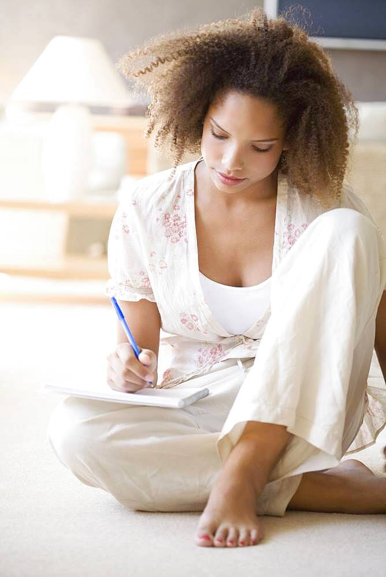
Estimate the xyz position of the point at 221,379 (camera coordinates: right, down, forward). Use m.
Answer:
(0.05, 0.16, 1.47)

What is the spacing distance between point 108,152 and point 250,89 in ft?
10.4

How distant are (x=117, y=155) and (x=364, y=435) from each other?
318 centimetres

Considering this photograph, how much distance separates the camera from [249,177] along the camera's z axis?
1.40 m

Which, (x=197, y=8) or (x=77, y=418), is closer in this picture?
(x=77, y=418)

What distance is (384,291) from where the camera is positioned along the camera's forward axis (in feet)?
4.76

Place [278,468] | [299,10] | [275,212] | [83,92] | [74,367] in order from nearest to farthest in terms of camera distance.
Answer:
[278,468]
[275,212]
[74,367]
[83,92]
[299,10]

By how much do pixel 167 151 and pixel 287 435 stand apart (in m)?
0.66

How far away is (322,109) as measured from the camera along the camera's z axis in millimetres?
1406

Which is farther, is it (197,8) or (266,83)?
(197,8)

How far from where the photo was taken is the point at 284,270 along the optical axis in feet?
4.31

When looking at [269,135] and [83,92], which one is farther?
[83,92]

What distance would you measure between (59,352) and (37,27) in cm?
254

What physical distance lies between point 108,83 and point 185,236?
2418 mm

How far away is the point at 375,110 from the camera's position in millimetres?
3707

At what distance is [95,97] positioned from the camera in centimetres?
370

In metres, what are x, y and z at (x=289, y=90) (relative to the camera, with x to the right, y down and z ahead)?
(0.16, -0.32, 1.38)

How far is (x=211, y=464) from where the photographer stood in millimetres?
1285

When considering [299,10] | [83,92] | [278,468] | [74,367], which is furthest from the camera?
[299,10]

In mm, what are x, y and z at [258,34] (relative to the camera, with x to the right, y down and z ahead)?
(110, -428, 1410)

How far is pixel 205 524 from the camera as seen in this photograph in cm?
116

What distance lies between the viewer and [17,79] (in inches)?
184

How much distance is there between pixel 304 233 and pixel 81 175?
8.62ft
